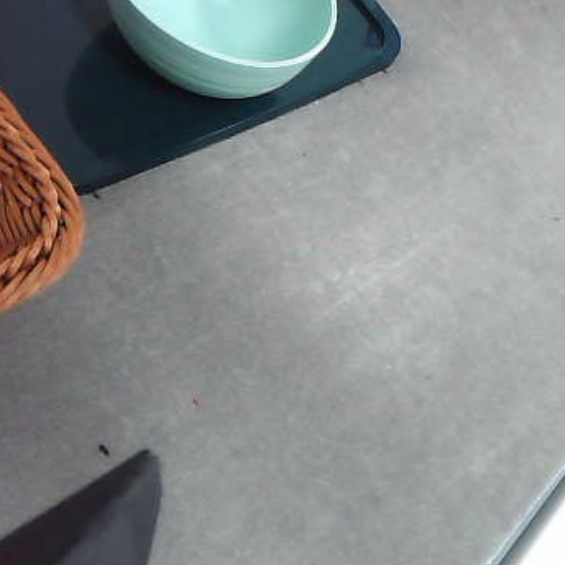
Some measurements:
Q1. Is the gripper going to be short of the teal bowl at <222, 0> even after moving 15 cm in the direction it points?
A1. yes

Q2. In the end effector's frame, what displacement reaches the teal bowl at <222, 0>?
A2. It's 3 in to the left, 3 in up and 14 in forward.

